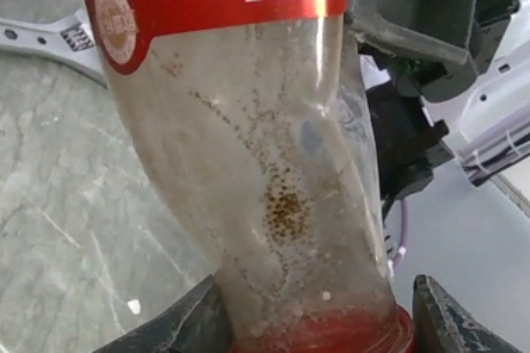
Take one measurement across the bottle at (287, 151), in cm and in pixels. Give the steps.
Actual span ≈ 4.0 cm
Endpoints: (149, 175), (372, 137)
Span in pixels = √((372 - 149)² + (175 - 137)²) = 226 px
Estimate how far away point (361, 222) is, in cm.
11.0
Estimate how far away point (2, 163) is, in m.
0.368
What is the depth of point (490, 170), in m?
0.853
